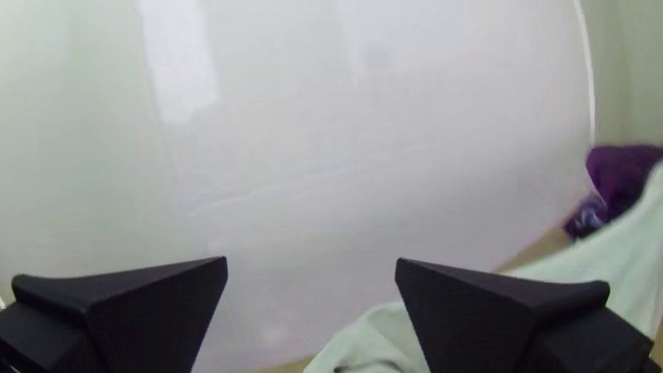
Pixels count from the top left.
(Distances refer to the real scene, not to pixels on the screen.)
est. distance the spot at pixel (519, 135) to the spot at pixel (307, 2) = 53.4 cm
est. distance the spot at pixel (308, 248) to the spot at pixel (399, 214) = 16.9 cm
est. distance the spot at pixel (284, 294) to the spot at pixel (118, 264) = 28.9 cm
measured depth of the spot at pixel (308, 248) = 45.6 cm
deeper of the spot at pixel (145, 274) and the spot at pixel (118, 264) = the spot at pixel (118, 264)
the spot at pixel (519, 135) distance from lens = 55.9 cm
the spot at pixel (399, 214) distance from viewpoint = 49.6 cm
